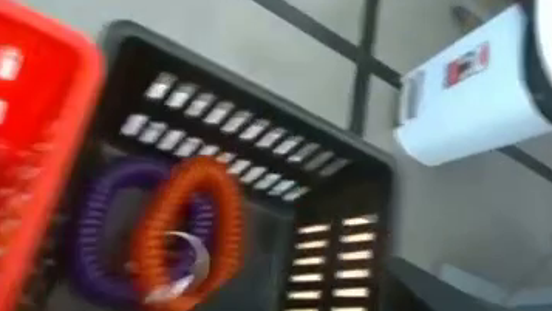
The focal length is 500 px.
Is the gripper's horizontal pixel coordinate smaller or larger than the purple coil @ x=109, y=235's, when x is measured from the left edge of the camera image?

Larger.

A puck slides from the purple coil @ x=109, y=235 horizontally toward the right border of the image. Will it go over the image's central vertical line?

Yes.

